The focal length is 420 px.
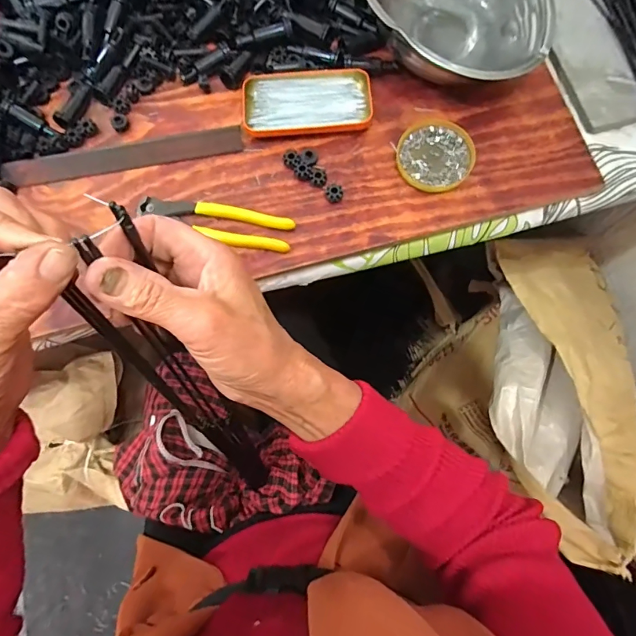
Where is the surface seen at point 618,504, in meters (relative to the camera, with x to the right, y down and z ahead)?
(0.392, 0.243, 0.545)

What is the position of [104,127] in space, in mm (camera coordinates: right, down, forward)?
(-248, -221, 486)

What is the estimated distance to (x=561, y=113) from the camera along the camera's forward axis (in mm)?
492

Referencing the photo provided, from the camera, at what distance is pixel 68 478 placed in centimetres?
83.2

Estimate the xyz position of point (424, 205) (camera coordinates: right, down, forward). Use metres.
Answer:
(0.116, -0.123, 0.458)

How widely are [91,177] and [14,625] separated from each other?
1.387 feet

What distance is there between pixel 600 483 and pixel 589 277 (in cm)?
37.1

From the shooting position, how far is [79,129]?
48.0 centimetres

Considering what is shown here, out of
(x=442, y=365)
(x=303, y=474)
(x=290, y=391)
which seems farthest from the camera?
(x=442, y=365)

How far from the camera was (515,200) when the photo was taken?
1.515 feet

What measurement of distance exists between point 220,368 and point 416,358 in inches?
37.62

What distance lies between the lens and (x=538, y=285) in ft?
2.190

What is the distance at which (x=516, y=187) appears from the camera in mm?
464

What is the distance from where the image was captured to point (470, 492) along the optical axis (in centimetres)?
28.1

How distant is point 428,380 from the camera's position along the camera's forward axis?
39.86 inches

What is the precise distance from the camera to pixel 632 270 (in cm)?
75.2

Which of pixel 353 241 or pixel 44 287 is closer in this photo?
pixel 44 287

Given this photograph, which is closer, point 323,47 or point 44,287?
point 44,287

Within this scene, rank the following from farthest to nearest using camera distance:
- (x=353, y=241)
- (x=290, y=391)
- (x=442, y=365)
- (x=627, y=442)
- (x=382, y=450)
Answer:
(x=442, y=365)
(x=627, y=442)
(x=353, y=241)
(x=382, y=450)
(x=290, y=391)

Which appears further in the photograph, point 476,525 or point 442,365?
point 442,365

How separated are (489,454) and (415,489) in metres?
0.746

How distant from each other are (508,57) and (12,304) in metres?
0.566

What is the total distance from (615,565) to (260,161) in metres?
0.656
